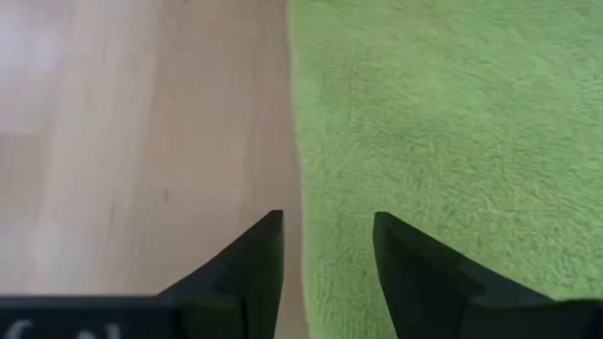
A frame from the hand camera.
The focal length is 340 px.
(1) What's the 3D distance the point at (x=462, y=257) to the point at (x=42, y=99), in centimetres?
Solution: 19.6 centimetres
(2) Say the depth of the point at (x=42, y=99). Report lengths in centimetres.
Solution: 16.7 centimetres
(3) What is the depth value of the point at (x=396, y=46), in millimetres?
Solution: 149 millimetres
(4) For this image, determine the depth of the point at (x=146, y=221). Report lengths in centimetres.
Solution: 15.0 centimetres
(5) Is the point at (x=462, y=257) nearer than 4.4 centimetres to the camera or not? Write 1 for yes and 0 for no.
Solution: 0
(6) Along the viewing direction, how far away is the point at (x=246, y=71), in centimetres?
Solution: 15.6 centimetres
